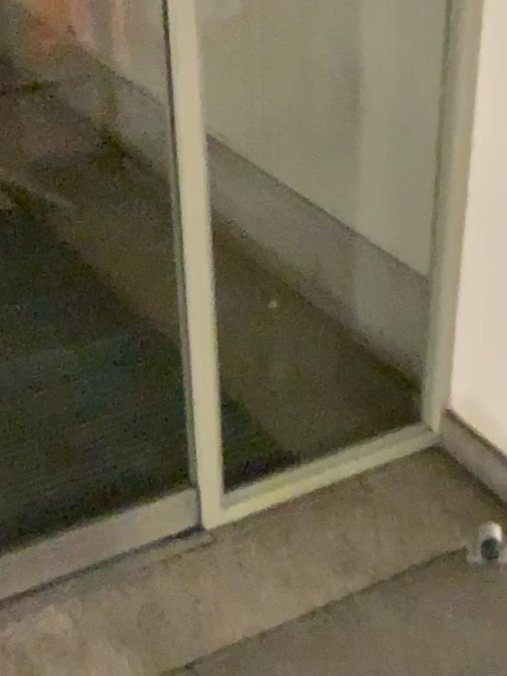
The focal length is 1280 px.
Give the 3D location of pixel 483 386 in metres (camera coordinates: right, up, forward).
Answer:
(0.52, -0.11, 2.86)

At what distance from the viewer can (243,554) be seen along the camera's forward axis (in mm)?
2715

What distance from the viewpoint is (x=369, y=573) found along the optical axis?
8.73 ft

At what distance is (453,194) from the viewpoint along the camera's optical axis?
9.01 ft

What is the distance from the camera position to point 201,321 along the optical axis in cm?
262

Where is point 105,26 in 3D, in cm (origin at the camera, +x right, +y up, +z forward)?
(-52, 109, 468)

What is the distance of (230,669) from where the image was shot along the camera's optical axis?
2.43 m

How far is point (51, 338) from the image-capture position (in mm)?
3547

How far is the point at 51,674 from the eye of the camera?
242 centimetres

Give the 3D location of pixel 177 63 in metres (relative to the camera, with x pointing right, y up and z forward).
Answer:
(-0.14, 0.49, 2.38)

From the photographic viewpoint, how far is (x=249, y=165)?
3947mm

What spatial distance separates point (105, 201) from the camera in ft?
14.3
